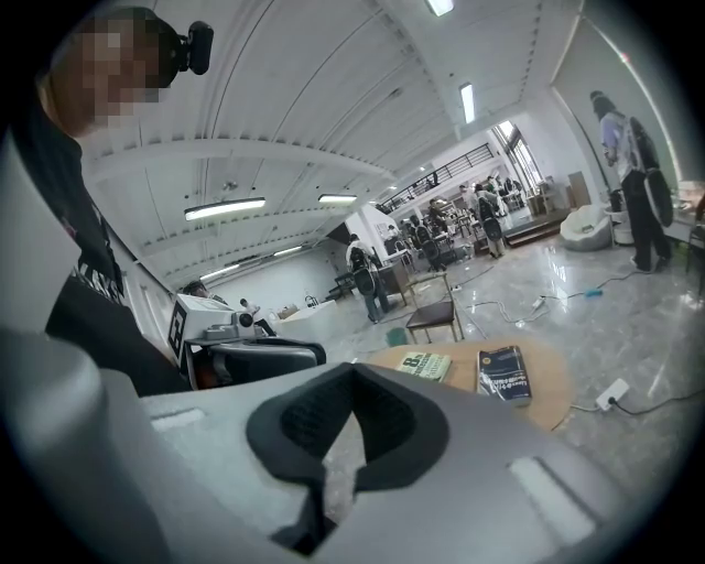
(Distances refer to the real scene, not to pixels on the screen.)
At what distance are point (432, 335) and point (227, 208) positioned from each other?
10.452 feet

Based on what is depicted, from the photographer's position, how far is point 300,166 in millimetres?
2396

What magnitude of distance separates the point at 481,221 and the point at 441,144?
2145 millimetres

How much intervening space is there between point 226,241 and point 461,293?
5004 millimetres

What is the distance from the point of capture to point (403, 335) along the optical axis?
1.516 metres

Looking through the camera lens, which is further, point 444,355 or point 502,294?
point 502,294

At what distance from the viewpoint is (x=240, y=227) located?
3246 millimetres

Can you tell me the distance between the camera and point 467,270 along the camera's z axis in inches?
116.54

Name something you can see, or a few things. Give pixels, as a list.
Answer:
- table [551, 379]

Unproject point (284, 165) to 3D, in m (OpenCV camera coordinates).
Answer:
(-1.047, -1.815, 2.191)

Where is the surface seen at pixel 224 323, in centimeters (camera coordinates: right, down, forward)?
(-15.4, 5.0, 16.9)

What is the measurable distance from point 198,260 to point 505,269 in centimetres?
659.8

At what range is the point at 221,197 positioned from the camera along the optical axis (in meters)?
2.100

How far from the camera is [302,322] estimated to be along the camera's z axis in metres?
3.023

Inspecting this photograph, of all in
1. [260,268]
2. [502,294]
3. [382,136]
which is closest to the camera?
[502,294]

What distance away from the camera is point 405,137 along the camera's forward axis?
2.554 metres

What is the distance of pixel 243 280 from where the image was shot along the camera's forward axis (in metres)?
4.583

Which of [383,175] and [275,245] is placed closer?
[383,175]
